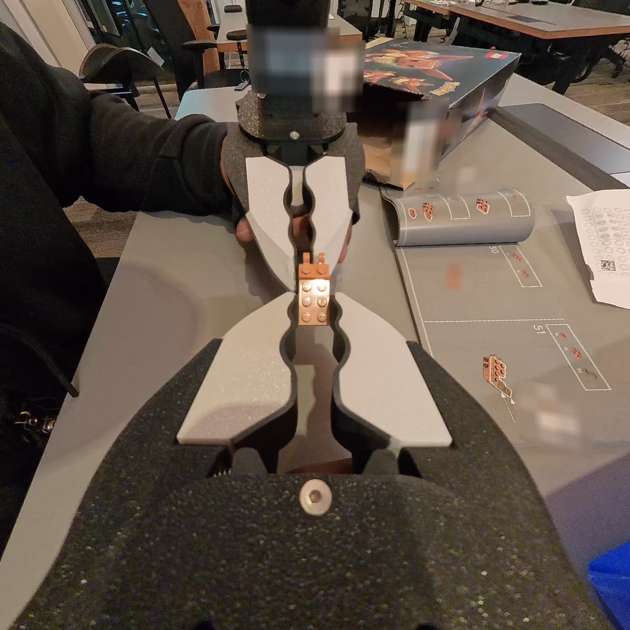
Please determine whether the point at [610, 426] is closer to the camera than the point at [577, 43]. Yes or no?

yes

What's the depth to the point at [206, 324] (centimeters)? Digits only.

23.0

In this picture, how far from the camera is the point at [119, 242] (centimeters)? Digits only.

152.1

